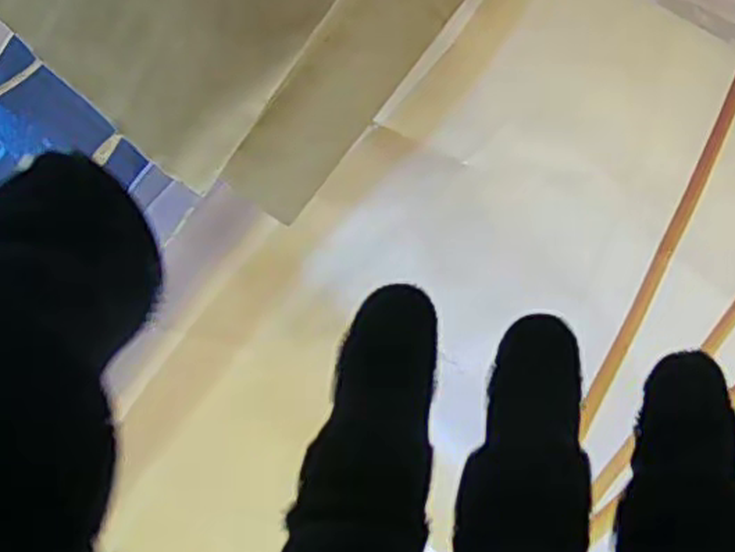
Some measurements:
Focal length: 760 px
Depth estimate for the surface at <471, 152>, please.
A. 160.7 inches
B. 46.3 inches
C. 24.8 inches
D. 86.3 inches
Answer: C
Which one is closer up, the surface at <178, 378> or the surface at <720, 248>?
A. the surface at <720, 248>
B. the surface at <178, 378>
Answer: A
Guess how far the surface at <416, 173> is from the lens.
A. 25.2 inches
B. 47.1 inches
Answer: A
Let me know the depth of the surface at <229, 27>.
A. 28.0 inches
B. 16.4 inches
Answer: B
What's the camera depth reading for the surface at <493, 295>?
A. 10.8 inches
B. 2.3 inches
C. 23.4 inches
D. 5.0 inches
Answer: C
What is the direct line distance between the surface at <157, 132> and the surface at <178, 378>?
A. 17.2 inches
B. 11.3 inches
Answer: B
